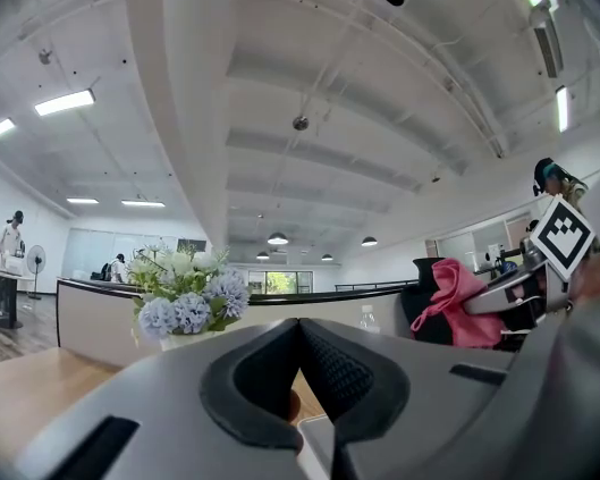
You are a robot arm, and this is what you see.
Which one is less deep in the scene, the spot at pixel column 323, row 200 or the spot at pixel column 200, row 283?
Answer:
The spot at pixel column 200, row 283
Which one is less deep in the scene, the spot at pixel column 314, row 174 or the spot at pixel column 277, row 114?
Answer:
The spot at pixel column 277, row 114
Which one is less deep in the scene, the spot at pixel column 432, row 137 or the spot at pixel column 241, row 293?
Answer:
The spot at pixel column 241, row 293
The spot at pixel column 270, row 190 is how far from the camera (metres)? Roughly is fine.
Answer:
Roughly 4.2 m
how far away is the spot at pixel column 323, row 200 from the spot at pixel column 200, row 283
Measure in metres. Roughly is fine.
Answer:
Roughly 4.7 m
In the actual world, the spot at pixel column 314, row 174 is how far from the spot at pixel column 241, row 293 (metres)? Roughly is fine.
Answer:
Roughly 3.9 m
